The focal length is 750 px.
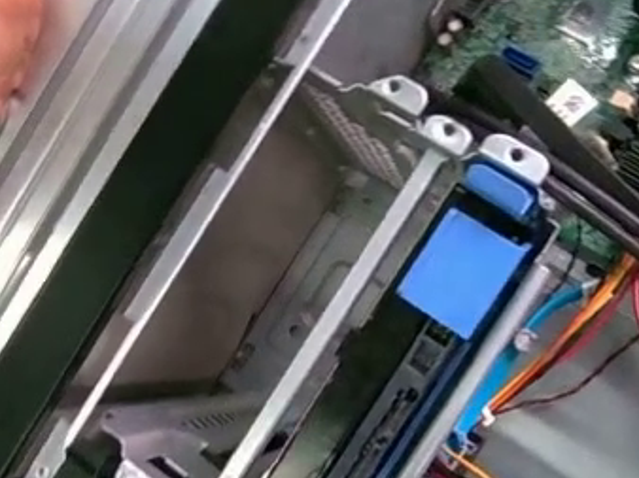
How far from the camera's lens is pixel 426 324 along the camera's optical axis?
0.613 ft

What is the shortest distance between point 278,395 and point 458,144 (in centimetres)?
7.9

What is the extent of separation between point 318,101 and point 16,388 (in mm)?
124

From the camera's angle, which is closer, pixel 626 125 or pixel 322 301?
pixel 626 125

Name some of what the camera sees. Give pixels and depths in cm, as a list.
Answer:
- disk (377, 431): 18.7 cm

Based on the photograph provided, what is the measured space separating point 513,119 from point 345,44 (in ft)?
0.217

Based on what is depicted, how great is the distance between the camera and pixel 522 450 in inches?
12.71

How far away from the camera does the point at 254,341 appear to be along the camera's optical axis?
0.356 metres

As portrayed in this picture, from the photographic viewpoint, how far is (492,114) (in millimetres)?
271

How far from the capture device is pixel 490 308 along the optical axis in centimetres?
18.5

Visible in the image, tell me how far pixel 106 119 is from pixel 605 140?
0.248m

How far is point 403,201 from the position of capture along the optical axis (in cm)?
19.4

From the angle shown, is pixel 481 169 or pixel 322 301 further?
pixel 322 301

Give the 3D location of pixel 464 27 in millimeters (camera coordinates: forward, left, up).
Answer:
(335, -64, 93)

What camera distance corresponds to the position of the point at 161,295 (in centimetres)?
19.2

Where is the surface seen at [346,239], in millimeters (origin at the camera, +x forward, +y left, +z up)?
(353, -13, 0)

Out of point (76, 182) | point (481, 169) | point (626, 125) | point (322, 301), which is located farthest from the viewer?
point (76, 182)

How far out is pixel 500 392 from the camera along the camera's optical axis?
0.261m
